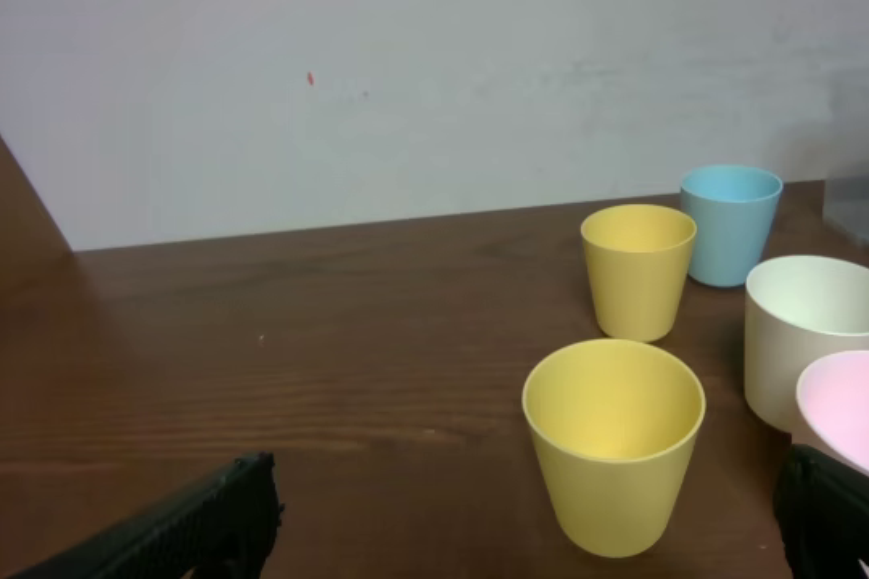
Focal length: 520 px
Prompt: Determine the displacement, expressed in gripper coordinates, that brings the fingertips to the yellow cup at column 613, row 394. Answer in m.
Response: Right by 0.051 m, down by 0.093 m, forward by 0.145 m

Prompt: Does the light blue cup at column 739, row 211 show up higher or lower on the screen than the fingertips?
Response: Higher

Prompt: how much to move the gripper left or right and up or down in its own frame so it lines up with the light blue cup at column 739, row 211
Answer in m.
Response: Right by 0.164 m, down by 0.043 m

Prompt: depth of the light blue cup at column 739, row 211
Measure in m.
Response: Approximately 0.381 m

